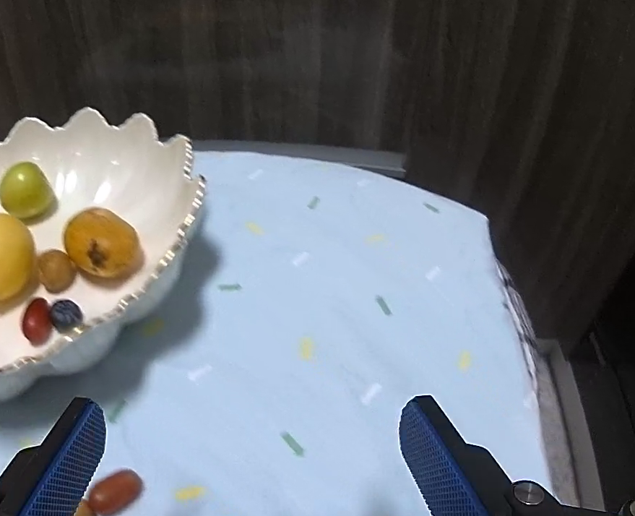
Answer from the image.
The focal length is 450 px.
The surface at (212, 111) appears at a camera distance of 51.8 centimetres.
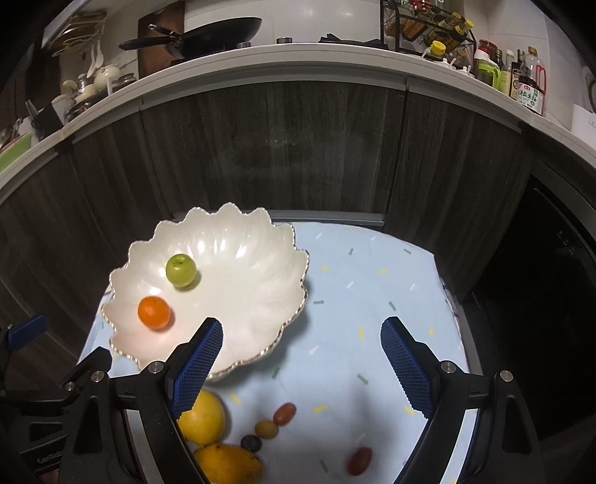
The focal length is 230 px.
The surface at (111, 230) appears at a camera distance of 62.2 centimetres.
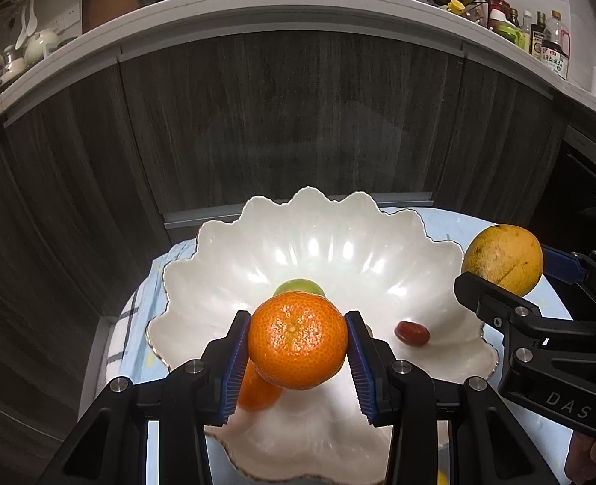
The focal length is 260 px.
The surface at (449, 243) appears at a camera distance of 23.4 centimetres.
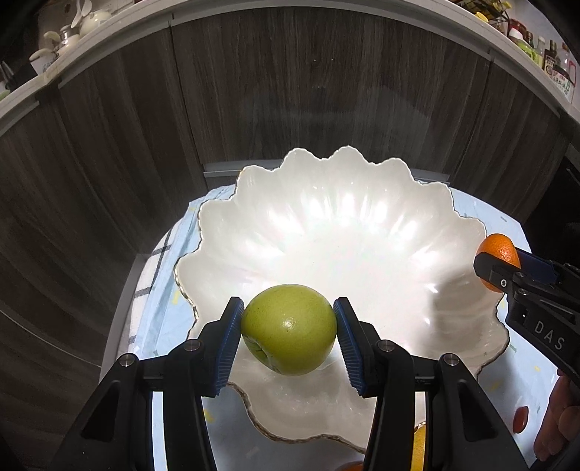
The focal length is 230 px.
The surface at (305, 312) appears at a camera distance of 9.6 centimetres.
